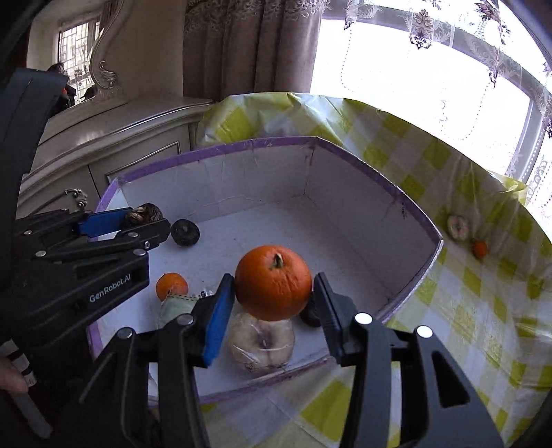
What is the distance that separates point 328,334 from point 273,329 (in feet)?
0.405

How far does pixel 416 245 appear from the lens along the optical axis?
20.7 cm

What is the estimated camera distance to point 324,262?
0.289 meters

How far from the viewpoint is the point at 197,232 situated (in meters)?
0.290

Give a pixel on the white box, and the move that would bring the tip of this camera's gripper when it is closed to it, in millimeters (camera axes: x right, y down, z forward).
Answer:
(345, 193), offset (104, -86, 175)

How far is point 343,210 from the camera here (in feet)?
1.035

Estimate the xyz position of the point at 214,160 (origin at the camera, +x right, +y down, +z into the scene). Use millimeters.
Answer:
(-82, -90, 273)

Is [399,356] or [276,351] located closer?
[399,356]

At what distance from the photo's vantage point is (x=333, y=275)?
274 millimetres

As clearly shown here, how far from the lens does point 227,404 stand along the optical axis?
0.500 ft

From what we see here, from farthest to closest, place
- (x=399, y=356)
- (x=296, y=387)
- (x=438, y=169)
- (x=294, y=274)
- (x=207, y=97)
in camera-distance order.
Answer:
(x=207, y=97) > (x=438, y=169) > (x=296, y=387) > (x=294, y=274) > (x=399, y=356)

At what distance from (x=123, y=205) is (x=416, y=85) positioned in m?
0.637

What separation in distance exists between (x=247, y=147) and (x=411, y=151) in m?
0.366

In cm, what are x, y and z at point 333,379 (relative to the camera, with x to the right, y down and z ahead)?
(6.2, 16.3, 17.8)

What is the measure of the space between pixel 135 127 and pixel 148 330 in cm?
40.3

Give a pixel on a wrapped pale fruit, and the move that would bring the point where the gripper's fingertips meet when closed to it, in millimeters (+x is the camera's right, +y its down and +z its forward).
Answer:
(261, 341), offset (-14, 71, 49)

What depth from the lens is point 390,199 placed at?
9.44 inches

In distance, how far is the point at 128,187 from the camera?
22.0cm

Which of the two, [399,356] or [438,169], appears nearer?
[399,356]
